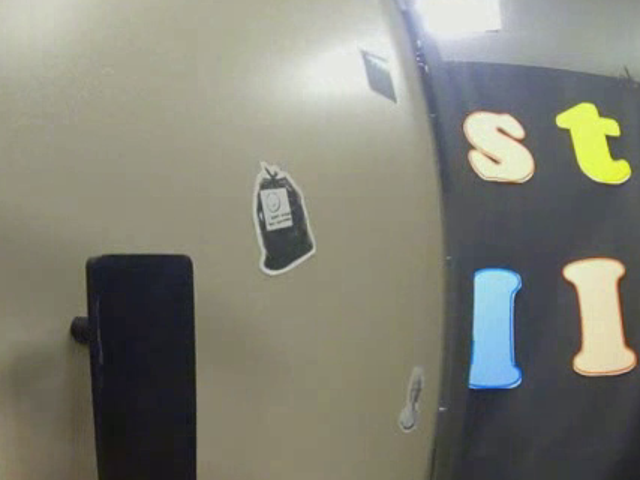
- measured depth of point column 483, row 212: 115 centimetres
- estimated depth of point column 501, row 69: 125 centimetres
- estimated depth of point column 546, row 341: 103 centimetres
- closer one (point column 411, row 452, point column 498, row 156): point column 411, row 452
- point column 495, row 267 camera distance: 111 centimetres
